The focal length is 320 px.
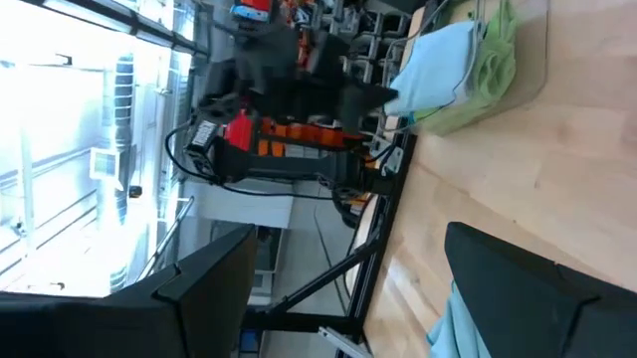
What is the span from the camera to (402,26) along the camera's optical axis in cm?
222.2

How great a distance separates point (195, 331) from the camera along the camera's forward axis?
65mm

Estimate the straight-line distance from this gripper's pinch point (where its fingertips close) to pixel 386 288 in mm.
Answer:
635

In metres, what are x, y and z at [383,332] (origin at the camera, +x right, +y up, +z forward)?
(0.135, -0.318, 0.671)

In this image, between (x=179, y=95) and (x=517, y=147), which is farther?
(x=179, y=95)

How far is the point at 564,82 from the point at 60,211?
4.285 m

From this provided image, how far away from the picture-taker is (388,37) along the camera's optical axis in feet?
7.288

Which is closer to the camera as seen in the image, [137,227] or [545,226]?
[545,226]

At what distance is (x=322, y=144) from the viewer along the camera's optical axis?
266.9cm

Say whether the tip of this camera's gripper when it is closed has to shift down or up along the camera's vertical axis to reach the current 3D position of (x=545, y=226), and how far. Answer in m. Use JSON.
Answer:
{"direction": "down", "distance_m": 0.030}

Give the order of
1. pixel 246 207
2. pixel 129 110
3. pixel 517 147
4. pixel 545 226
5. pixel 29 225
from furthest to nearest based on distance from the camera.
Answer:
1. pixel 246 207
2. pixel 129 110
3. pixel 29 225
4. pixel 517 147
5. pixel 545 226

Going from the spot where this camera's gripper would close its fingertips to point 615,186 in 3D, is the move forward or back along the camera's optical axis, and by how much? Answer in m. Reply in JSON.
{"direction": "forward", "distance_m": 0.173}

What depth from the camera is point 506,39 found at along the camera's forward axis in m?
0.390

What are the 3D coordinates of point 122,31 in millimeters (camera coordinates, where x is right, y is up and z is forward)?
(-1550, 1181, 2506)

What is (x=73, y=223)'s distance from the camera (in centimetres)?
351.7

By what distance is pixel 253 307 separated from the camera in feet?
2.370

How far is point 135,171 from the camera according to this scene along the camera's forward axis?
162.55 inches

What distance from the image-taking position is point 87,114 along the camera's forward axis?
11.531 ft

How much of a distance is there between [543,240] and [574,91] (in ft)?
0.523

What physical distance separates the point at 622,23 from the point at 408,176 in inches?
16.19

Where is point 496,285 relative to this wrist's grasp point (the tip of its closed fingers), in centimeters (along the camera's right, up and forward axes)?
(3.4, -0.8, -2.9)

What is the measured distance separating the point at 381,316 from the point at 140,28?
3.132 metres

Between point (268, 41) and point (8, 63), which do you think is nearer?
point (268, 41)

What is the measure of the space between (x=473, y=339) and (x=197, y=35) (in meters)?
4.923

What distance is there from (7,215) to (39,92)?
3.595 ft

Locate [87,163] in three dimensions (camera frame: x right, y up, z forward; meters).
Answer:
(-2.674, 0.202, 3.660)

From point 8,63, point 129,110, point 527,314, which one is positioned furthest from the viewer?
point 129,110
